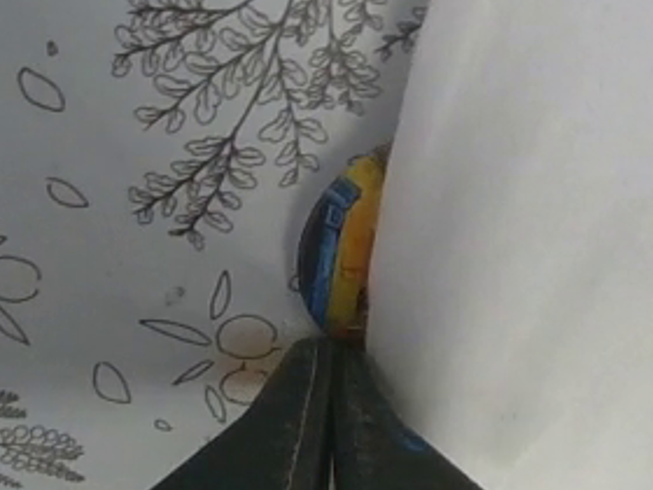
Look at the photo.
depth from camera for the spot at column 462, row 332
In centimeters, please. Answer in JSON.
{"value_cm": 15.1}
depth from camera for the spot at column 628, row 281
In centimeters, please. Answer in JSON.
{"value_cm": 15.3}
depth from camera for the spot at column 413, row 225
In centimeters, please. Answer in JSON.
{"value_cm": 13.9}
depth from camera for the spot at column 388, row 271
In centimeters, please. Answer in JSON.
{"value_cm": 14.1}
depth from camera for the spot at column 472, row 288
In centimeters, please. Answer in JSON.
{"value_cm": 14.7}
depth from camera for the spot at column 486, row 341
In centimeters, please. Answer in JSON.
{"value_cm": 15.3}
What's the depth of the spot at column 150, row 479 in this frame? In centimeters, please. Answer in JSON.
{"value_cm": 15.6}
